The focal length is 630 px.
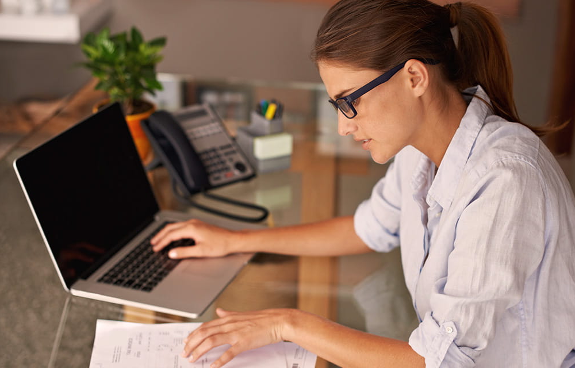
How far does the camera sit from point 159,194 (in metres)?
1.49

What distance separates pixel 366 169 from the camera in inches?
63.9

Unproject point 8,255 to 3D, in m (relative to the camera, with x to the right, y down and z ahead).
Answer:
(-0.55, 0.14, 1.24)

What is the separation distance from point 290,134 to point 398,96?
0.78 m

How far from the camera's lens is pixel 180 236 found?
4.10ft

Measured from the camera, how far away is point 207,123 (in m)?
1.66

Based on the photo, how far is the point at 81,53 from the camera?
9.35 ft

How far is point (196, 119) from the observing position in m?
1.65

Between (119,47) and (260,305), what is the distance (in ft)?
2.79

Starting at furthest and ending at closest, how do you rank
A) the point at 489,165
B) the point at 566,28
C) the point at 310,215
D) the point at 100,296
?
1. the point at 566,28
2. the point at 310,215
3. the point at 100,296
4. the point at 489,165

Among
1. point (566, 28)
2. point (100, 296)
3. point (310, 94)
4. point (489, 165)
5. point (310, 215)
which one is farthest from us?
point (566, 28)

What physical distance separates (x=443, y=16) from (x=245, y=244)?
562mm

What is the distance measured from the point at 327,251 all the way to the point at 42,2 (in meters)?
1.71

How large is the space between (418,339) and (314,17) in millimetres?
2051

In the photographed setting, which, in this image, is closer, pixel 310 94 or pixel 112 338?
pixel 112 338

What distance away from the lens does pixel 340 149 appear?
174cm

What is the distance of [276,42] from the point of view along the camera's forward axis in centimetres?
278

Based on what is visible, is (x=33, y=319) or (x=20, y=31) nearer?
(x=33, y=319)

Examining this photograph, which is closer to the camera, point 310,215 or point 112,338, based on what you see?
point 112,338

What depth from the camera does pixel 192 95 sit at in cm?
204

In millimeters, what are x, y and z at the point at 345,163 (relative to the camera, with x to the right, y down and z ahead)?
(153, -55, 1661)

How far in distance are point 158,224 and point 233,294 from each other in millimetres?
307

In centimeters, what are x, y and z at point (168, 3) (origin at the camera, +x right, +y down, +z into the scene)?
(-52, -78, 274)
